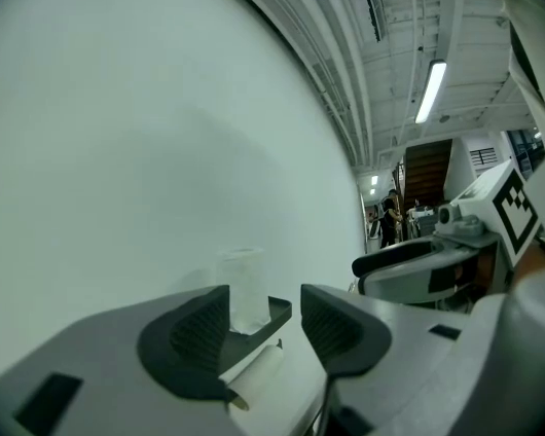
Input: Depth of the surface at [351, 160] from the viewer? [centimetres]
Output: Roughly 299.9 cm.
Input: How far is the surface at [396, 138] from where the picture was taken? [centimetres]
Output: About 235.2 cm.
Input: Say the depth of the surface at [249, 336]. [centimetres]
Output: 14.9 cm, roughly.
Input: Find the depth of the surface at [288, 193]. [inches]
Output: 17.6 in from the camera.
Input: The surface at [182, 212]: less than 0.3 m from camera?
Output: Yep.
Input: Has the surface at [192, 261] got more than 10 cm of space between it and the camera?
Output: Yep.
